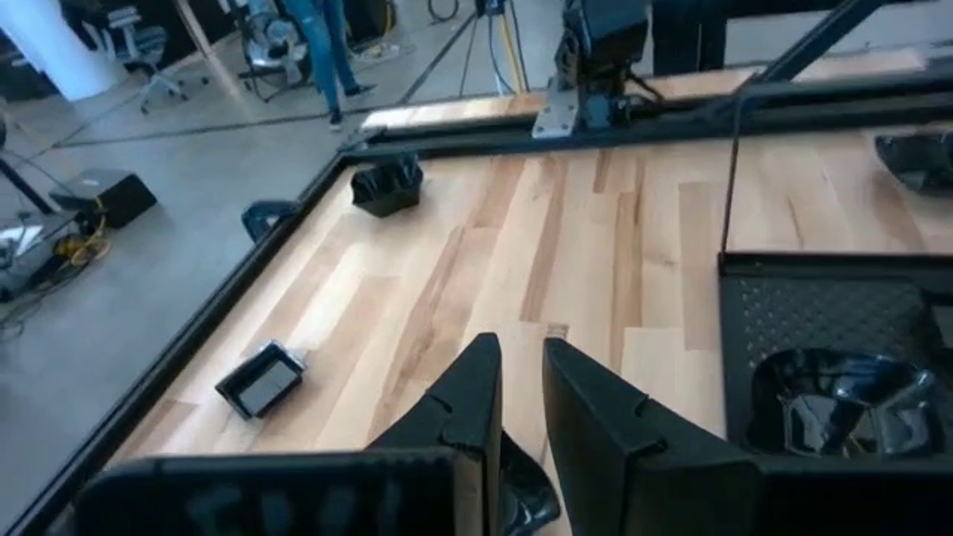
The straight-line distance between the gripper tips and the dark glossy plate at [842, 404] is 279 mm.
